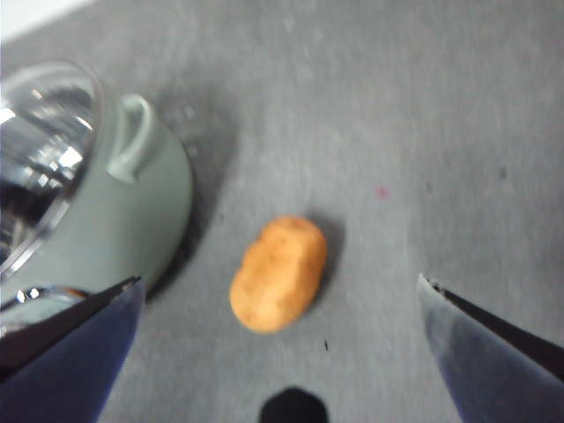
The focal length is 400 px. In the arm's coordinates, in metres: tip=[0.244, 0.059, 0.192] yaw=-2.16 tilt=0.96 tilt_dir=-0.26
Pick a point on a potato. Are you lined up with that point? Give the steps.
Potato: pixel (275, 285)
Going straight down, the gripper lands at: (395, 366)
Offset right in the image ≈ -0.067 m
Offset up in the image ≈ 0.049 m
Image right, in the arm's axes = (cos(yaw), sin(yaw)) = (cos(-2.16), sin(-2.16)) = (-0.556, -0.831)
Image up, in the arm's axes = (-sin(yaw), cos(yaw)) = (0.831, -0.556)
Move = offset right * image right + offset up * image up = -0.067 * (-0.556, -0.831) + 0.049 * (0.831, -0.556) = (0.078, 0.028) m
Target = tip + move = (0.244, 0.059) + (0.078, 0.028) = (0.322, 0.087) m
Length of the move = sqrt(0.078^2 + 0.028^2) = 0.083 m
Lined up (within 0.02 m)? 0.083 >= 0.02, so no
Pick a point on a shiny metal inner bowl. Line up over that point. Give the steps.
Shiny metal inner bowl: pixel (49, 103)
Going straight down, the gripper lands at: (395, 366)
Offset right in the image ≈ -0.288 m
Offset up in the image ≈ 0.245 m
Image right, in the arm's axes = (cos(yaw), sin(yaw)) = (cos(-2.16), sin(-2.16)) = (-0.556, -0.831)
Image up, in the arm's axes = (-sin(yaw), cos(yaw)) = (0.831, -0.556)
Move = offset right * image right + offset up * image up = -0.288 * (-0.556, -0.831) + 0.245 * (0.831, -0.556) = (0.364, 0.103) m
Target = tip + move = (0.244, 0.059) + (0.364, 0.103) = (0.608, 0.162) m
Length of the move = sqrt(0.364^2 + 0.103^2) = 0.378 m
Already lined up (within 0.02 m)? 0.378 >= 0.02, so no
